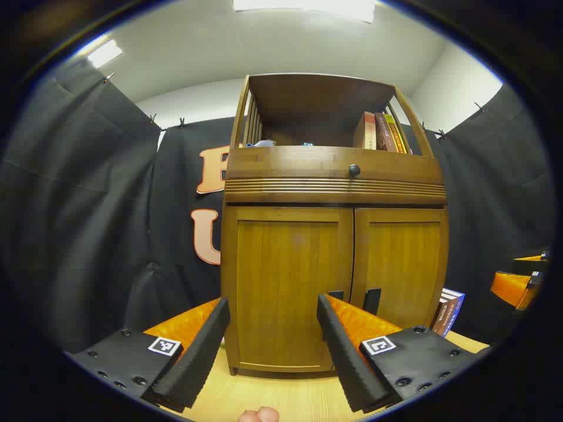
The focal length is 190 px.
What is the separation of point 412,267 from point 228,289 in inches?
17.88

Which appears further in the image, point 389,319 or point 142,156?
point 142,156

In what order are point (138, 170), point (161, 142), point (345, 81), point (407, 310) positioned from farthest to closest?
point (161, 142) > point (138, 170) > point (345, 81) > point (407, 310)

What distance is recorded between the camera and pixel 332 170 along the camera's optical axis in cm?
40.1

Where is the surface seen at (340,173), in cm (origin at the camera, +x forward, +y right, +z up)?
(39.9, 13.3, 9.6)

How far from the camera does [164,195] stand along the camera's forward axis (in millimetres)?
923

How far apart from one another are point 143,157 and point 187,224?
1.795 feet

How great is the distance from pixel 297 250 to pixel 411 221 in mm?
294

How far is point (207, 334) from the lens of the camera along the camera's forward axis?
0.084 meters

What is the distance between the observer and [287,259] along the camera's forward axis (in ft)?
1.229

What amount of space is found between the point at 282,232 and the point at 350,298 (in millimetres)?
230

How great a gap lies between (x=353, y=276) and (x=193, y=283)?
2.902ft

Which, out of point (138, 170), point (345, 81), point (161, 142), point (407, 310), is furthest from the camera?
point (161, 142)

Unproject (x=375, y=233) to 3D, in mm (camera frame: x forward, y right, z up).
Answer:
(380, 211, -56)

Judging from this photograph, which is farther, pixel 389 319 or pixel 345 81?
pixel 345 81

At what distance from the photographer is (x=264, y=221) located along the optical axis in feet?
1.273

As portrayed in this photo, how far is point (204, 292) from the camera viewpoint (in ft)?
2.915

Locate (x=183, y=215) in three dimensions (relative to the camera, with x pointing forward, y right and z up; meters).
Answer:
(0.944, -0.546, -0.027)

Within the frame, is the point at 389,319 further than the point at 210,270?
No

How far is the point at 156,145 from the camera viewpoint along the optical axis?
973 millimetres

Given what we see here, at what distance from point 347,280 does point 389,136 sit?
1.865 feet

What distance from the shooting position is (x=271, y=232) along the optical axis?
385mm

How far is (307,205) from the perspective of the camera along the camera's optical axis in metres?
0.392
